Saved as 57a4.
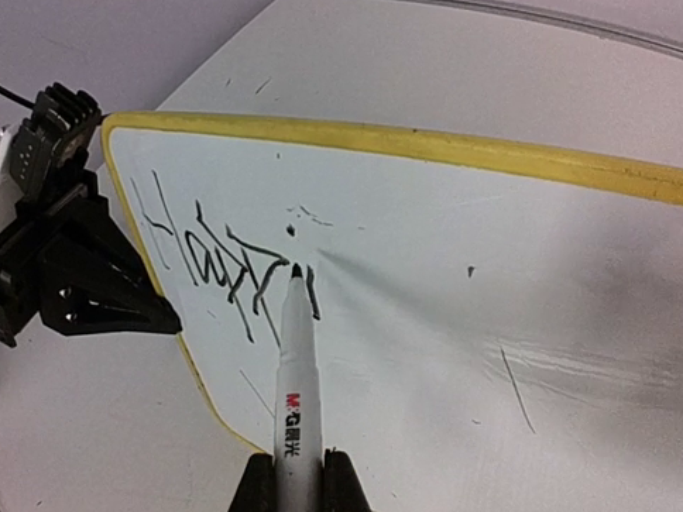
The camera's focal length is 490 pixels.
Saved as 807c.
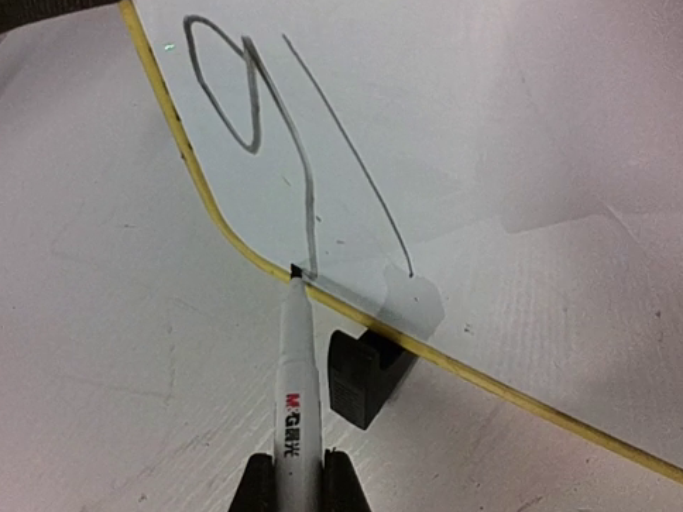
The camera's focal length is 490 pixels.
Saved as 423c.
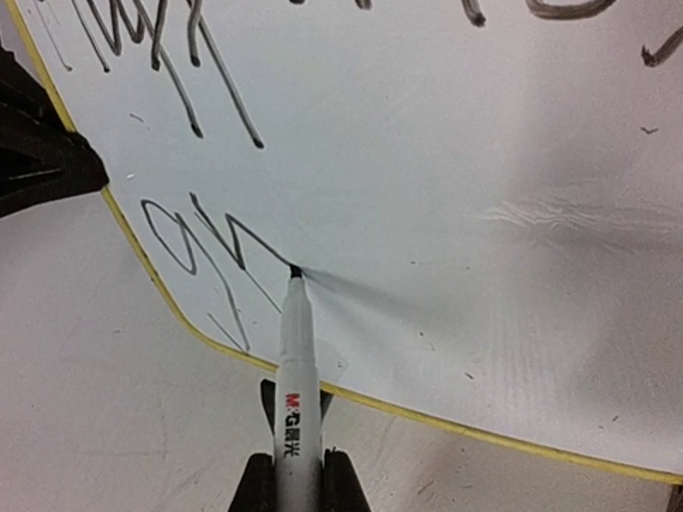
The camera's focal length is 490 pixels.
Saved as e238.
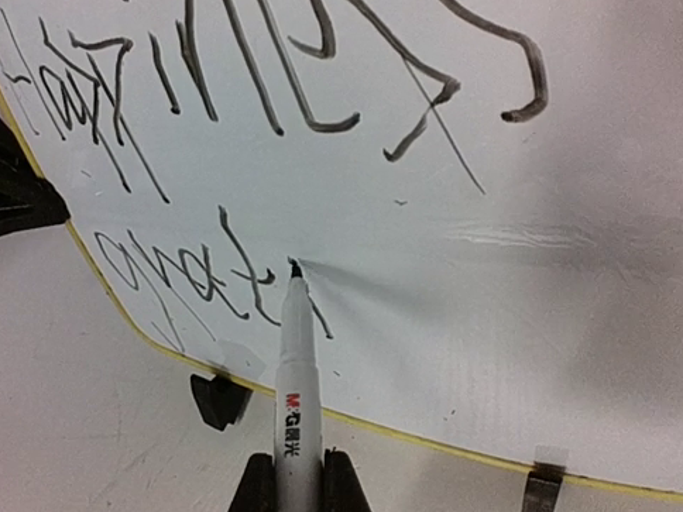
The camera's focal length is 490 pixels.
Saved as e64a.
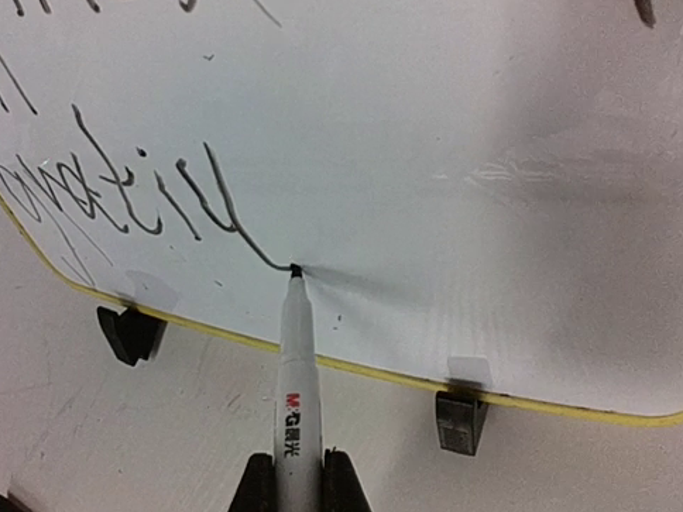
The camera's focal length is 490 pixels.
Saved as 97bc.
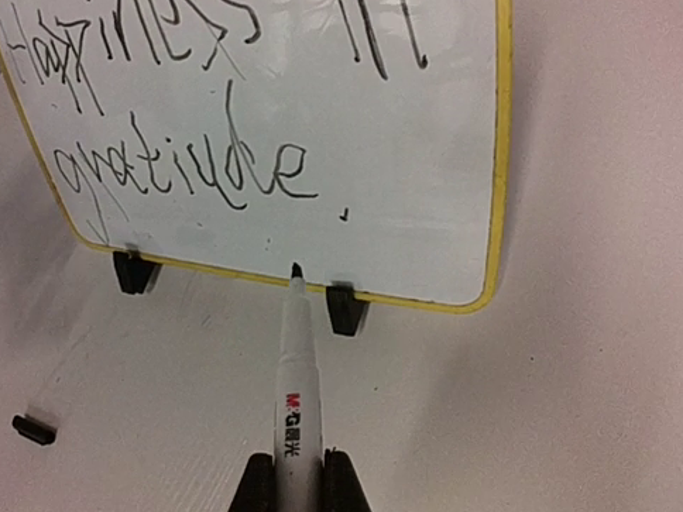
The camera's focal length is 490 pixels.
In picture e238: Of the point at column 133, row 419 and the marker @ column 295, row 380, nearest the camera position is the marker @ column 295, row 380.
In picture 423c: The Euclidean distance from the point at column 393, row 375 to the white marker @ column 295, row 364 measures 2 inches.
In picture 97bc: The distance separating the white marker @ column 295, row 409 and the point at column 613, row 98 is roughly 13 inches.
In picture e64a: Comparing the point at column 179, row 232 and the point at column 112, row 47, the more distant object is the point at column 179, row 232.
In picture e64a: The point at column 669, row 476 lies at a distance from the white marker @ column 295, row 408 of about 6 inches.
